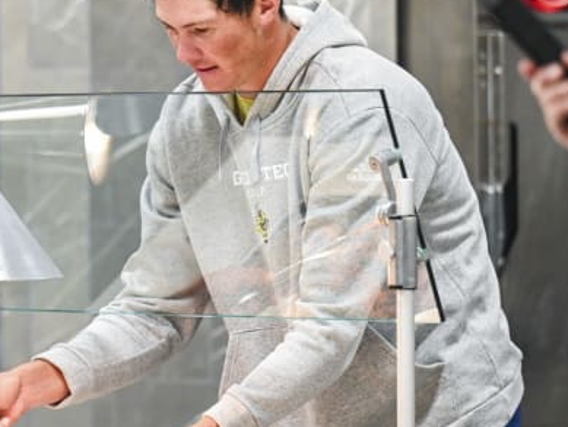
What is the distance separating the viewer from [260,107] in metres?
5.21

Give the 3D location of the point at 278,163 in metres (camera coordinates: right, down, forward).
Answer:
(-0.01, -0.07, 5.16)

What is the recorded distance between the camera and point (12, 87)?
1044 centimetres

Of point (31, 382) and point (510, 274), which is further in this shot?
point (510, 274)

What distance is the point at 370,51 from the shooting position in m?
6.35

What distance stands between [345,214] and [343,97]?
15 centimetres

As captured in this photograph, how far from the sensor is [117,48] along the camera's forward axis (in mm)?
10497

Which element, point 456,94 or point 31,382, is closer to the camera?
point 31,382

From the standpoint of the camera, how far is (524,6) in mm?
3471

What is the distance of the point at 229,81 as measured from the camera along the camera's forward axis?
6466mm

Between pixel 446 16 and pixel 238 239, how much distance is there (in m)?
5.11

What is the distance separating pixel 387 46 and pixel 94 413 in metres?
1.29

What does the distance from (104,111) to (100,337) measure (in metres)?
1.07

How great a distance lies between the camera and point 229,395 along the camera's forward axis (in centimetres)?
575

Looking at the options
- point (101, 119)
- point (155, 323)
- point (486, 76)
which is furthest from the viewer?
point (486, 76)

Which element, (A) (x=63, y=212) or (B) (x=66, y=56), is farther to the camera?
(B) (x=66, y=56)

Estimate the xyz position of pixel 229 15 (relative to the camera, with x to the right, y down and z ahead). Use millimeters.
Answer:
(-88, -323, 6295)

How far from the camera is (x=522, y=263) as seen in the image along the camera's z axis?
418 inches

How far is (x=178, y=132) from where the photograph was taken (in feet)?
17.3

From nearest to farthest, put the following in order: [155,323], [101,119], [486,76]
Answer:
[101,119] → [155,323] → [486,76]

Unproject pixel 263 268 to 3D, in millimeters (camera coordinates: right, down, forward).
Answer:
(-28, 75, 5246)

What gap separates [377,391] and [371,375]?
27 mm

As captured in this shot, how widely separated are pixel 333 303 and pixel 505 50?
17.4 ft
